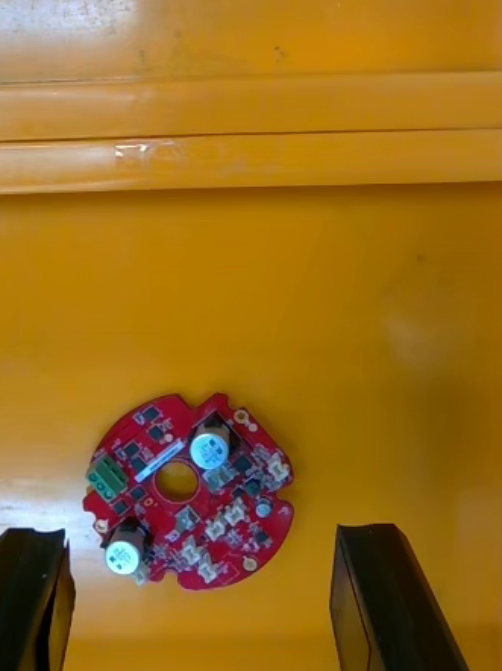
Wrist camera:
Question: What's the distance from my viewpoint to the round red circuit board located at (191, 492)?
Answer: 27.5 cm, roughly.

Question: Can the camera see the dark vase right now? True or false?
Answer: False

